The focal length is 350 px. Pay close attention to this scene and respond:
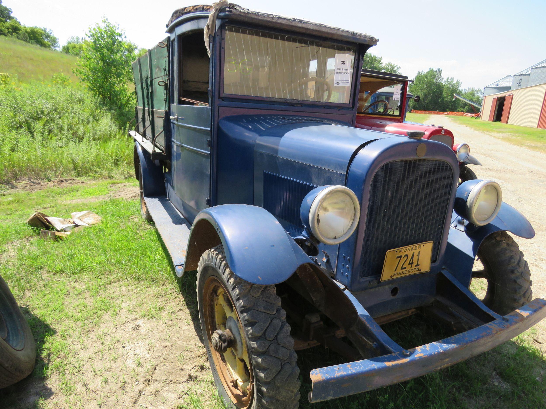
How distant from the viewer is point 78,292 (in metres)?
3.21

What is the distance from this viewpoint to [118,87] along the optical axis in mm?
11820

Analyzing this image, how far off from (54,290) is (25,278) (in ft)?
1.25

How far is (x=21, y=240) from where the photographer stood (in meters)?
4.22

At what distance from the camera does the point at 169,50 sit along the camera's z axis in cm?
339

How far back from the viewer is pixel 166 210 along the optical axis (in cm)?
404

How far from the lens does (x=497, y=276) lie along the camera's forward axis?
8.39 ft

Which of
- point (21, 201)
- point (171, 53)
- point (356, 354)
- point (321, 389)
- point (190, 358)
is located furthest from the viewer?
point (21, 201)

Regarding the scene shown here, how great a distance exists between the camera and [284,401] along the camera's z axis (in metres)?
1.63

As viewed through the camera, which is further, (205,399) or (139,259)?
(139,259)

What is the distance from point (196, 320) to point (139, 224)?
2.35 meters

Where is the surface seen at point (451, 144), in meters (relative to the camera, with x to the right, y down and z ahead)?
(3.26, -1.09, 6.40)

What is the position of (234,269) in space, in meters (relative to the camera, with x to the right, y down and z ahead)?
(-0.18, 0.30, 1.64)

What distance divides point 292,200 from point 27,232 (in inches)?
150

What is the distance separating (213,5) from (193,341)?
2.44 m

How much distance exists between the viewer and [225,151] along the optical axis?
2836 mm

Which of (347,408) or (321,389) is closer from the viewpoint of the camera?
(321,389)

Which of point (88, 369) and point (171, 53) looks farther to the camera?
point (171, 53)

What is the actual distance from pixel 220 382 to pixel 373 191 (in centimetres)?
143

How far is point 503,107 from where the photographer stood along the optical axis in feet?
98.8

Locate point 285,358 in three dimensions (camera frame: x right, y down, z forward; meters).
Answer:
(0.06, 0.73, 1.65)

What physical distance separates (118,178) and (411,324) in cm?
695

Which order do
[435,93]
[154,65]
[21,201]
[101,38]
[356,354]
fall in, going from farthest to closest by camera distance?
[435,93] → [101,38] → [21,201] → [154,65] → [356,354]
